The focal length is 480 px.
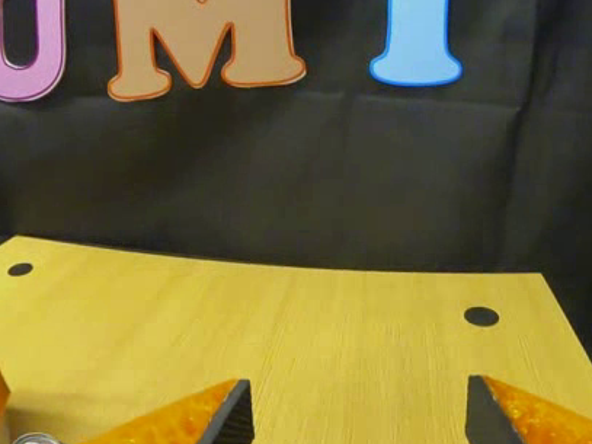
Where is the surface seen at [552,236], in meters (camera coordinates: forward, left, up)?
(0.910, -0.538, -0.035)

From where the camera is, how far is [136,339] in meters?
0.69

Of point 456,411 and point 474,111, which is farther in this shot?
point 474,111

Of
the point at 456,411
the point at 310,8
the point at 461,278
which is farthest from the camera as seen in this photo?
the point at 461,278

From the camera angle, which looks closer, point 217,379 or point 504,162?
point 217,379

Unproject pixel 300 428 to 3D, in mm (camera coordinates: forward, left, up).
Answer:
(528, 1, -281)

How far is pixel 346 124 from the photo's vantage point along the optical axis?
853 mm

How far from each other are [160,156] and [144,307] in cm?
32.7

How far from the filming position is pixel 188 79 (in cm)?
83.2

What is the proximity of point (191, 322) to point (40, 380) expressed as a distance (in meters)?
0.27

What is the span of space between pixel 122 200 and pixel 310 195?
1.255 feet

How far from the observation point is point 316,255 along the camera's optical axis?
0.95m

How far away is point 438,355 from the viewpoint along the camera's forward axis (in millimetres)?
666

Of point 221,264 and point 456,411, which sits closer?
point 456,411

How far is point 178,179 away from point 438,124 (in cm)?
50.8

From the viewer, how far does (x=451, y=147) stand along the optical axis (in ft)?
2.81

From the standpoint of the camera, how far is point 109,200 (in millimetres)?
934

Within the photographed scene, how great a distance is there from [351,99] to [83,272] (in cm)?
63.2

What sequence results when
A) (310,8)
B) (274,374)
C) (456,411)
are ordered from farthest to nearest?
(310,8)
(274,374)
(456,411)

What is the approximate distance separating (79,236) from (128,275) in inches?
7.94

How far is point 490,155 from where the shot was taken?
856 millimetres

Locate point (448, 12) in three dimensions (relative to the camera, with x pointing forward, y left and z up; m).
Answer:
(0.758, -0.264, 0.432)

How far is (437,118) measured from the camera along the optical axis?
33.00 inches
